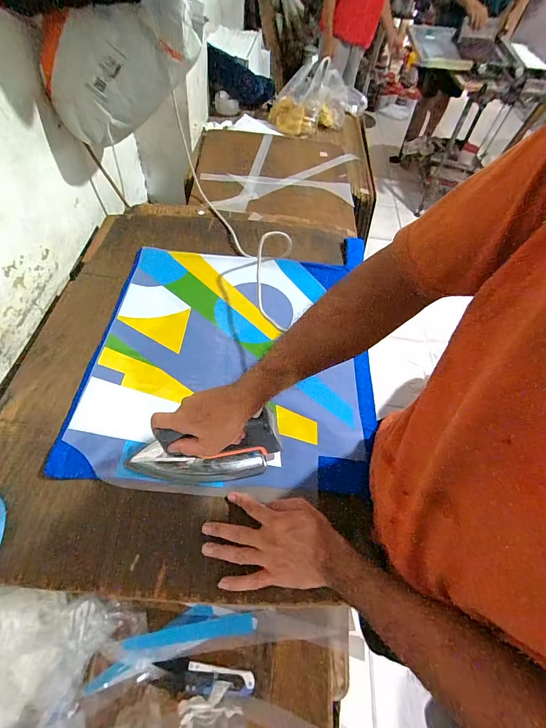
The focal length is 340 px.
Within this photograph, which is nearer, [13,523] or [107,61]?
[13,523]

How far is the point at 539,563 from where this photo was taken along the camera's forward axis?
278 mm

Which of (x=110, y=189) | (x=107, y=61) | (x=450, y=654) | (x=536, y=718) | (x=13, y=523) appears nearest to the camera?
(x=536, y=718)

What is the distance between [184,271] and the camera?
0.754 metres

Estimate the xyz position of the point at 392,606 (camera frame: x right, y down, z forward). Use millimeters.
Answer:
(121, 246, 359)

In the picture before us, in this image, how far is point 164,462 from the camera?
20.08 inches

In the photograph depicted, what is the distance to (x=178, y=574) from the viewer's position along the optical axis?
1.457 feet

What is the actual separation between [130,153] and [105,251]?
17.82 inches

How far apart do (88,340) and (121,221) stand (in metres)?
0.360

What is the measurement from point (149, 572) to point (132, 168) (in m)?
1.102

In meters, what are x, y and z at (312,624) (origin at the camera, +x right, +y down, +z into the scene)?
(0.051, 0.342, 0.462)

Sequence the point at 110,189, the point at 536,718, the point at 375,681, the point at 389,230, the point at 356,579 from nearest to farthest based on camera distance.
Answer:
the point at 536,718
the point at 356,579
the point at 110,189
the point at 375,681
the point at 389,230

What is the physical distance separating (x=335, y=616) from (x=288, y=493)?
163 millimetres

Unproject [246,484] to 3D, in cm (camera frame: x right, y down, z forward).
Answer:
(-4.1, 17.9, 51.3)

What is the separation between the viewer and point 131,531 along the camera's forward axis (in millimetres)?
469

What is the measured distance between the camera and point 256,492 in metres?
0.510

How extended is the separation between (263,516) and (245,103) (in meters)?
1.385

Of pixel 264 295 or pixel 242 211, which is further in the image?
pixel 242 211

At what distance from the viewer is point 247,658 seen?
435 mm

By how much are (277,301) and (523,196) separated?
510 mm

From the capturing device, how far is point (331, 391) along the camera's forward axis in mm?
582

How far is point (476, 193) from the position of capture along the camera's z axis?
0.897 ft

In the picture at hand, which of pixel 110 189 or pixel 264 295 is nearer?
pixel 264 295
